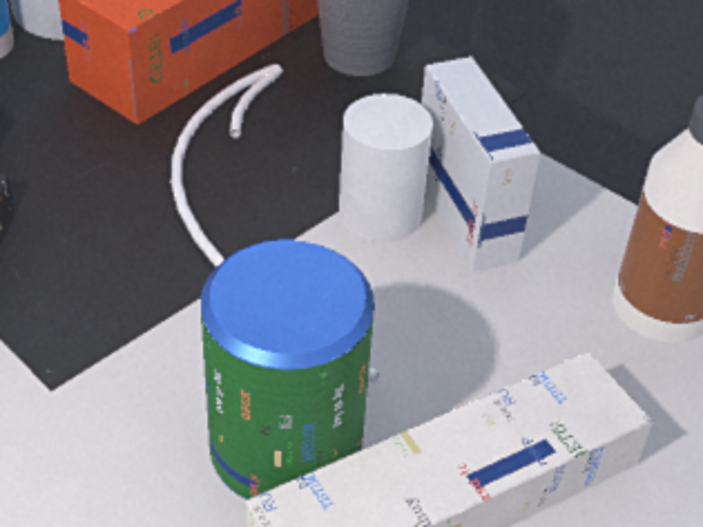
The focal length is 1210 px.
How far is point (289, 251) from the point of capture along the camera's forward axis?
1.742 feet

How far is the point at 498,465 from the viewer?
547mm

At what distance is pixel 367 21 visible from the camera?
30.25 inches

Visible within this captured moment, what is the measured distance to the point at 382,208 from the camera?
0.677 meters

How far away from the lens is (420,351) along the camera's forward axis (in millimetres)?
639
